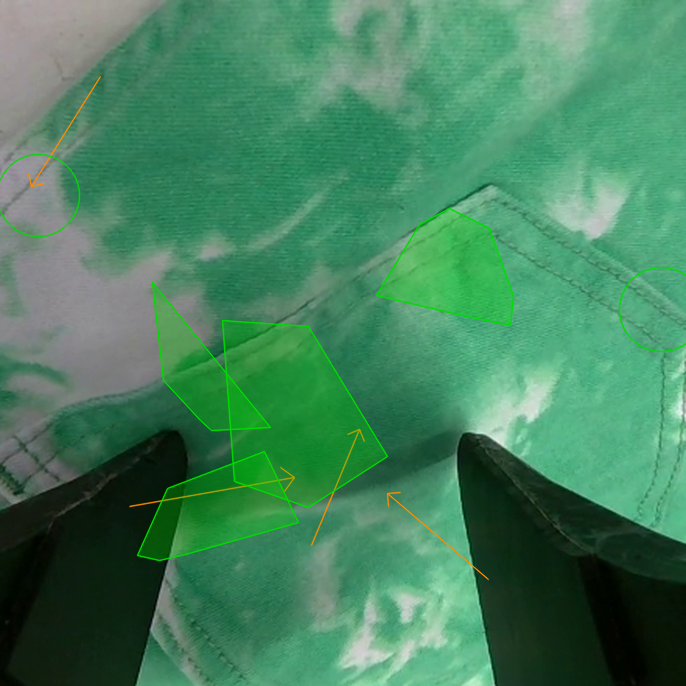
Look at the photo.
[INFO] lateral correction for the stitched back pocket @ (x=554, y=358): right
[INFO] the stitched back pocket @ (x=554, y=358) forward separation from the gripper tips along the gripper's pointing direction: 1.9 centimeters
